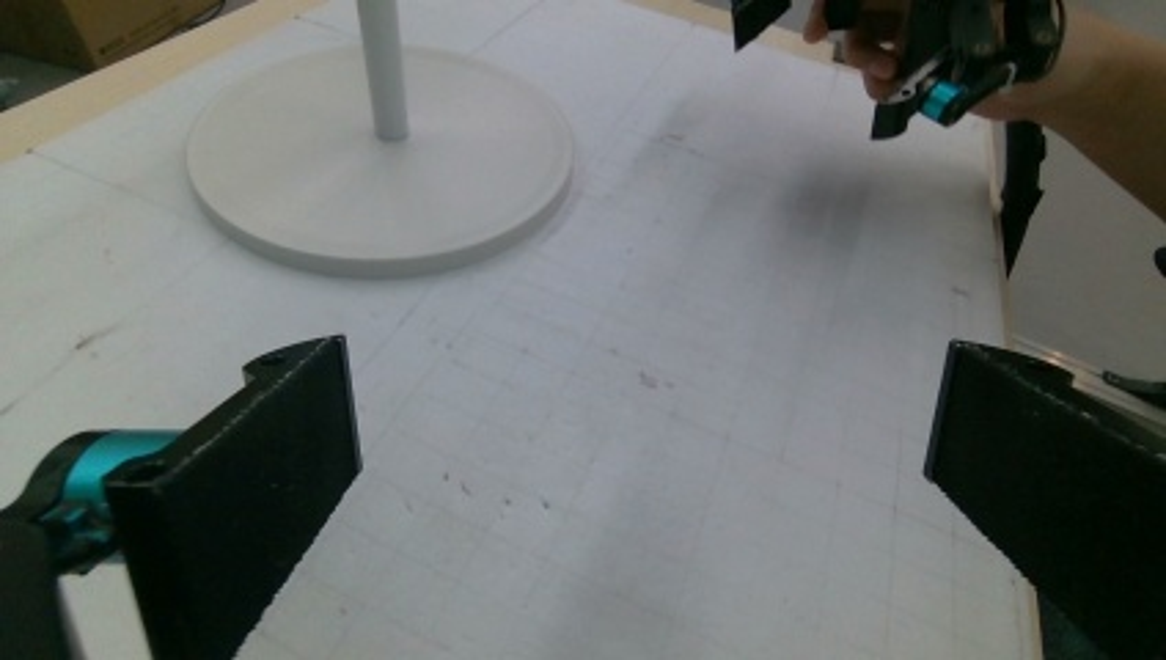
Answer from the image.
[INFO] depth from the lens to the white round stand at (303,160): 31 centimetres
